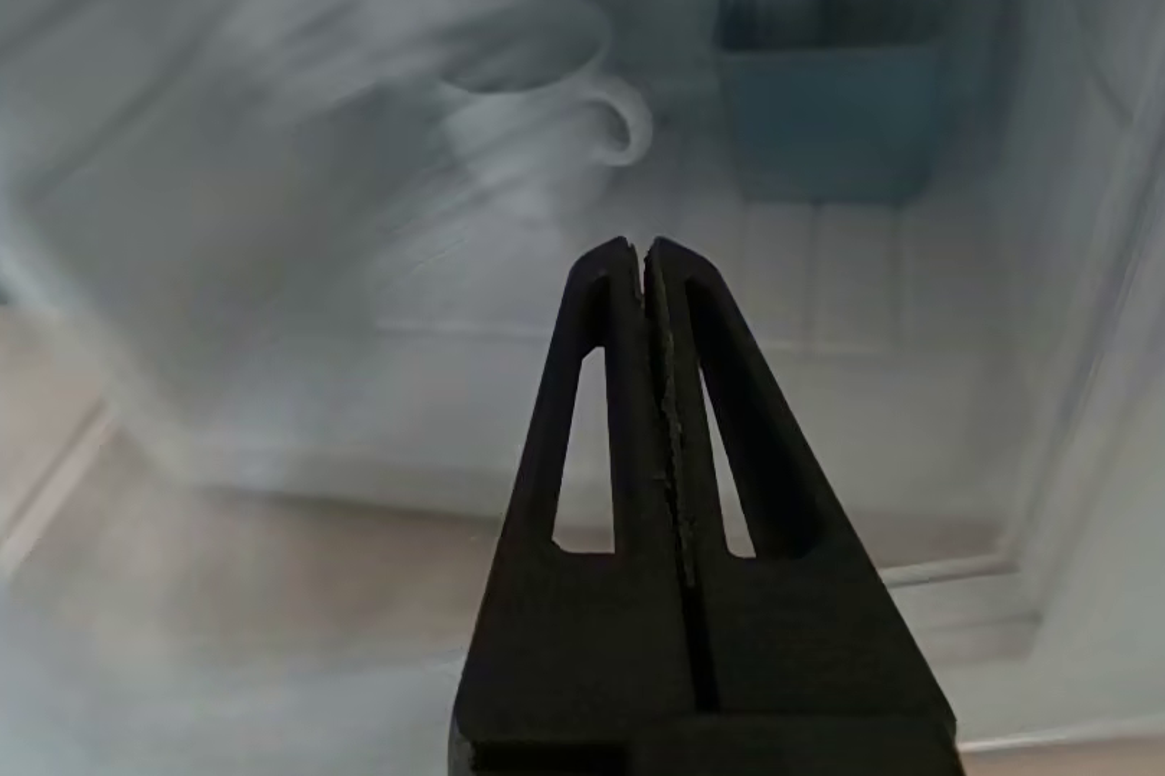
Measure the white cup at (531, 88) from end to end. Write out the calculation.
True span ≈ 8.8 cm
Edge pixels: (496, 11), (586, 206)
Apparent span = √((586 - 496)² + (206 - 11)²) = 215 px
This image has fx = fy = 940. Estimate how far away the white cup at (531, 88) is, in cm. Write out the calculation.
Distance = focal length · true span / apparent span = 940 · 8.8 / 215 = 38.5 cm
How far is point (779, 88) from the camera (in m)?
0.34
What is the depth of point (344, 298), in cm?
39.6
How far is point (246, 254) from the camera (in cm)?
39.5
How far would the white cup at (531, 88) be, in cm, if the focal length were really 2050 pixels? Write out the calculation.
Distance = focal length · true span / apparent span = 2050 · 8.8 / 215 = 83.9 cm
